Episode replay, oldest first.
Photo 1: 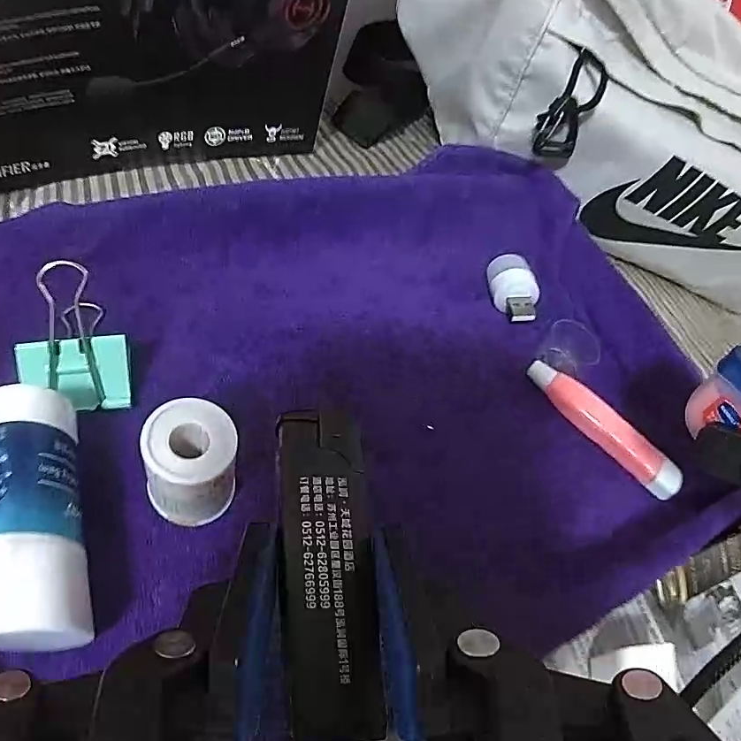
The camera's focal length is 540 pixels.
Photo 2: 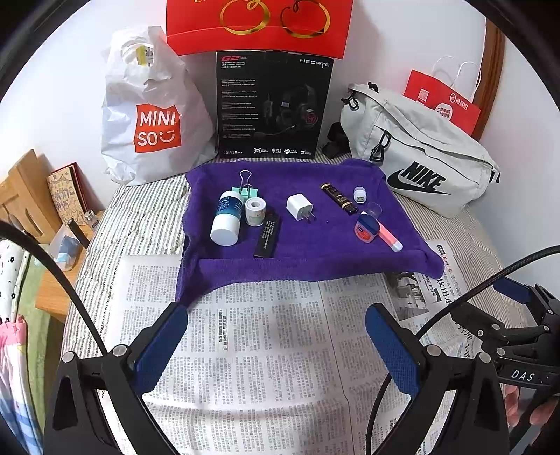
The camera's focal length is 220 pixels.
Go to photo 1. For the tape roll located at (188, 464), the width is 2.6cm.
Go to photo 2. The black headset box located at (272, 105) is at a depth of 34.6cm.
